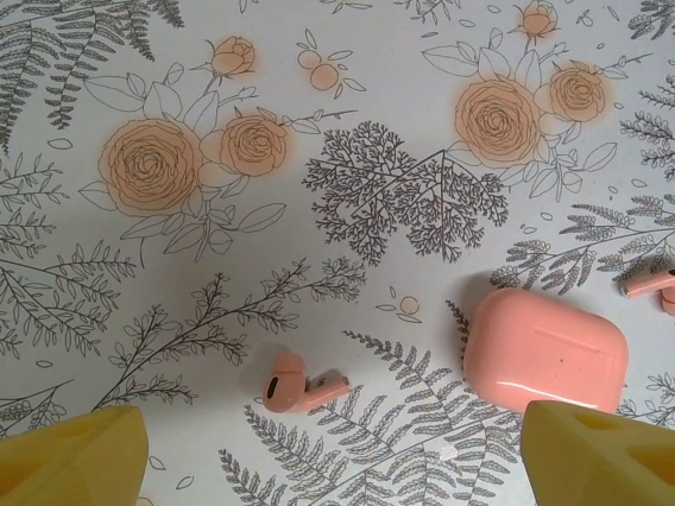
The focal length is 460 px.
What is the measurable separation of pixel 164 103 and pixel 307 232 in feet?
0.258

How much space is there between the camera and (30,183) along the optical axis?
17.5 cm

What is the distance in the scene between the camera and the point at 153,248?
0.177m

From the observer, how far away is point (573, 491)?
0.258 feet

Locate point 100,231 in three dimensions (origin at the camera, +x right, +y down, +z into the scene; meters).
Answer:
(-0.091, -0.008, 0.175)

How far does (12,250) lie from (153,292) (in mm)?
55

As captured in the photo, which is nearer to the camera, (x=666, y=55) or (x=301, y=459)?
(x=301, y=459)

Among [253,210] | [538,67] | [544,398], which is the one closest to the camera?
[544,398]

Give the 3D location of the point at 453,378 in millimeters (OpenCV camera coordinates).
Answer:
(46, 49, 183)

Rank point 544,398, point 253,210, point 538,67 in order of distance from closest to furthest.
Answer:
point 544,398, point 253,210, point 538,67

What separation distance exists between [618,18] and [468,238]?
134 millimetres

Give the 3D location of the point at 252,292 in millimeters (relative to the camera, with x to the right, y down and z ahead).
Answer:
(-33, 15, 179)

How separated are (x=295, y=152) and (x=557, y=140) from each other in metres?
0.116

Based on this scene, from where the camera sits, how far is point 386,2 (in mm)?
207

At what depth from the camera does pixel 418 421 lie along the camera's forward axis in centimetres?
17.9

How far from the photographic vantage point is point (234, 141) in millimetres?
187

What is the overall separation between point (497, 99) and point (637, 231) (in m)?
0.084

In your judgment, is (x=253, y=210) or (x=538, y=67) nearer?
(x=253, y=210)

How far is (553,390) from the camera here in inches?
6.60

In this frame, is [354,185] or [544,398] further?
[354,185]

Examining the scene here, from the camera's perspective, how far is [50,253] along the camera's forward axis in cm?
17.1

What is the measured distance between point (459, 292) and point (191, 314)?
0.348 ft

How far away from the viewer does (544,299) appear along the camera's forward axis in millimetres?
175
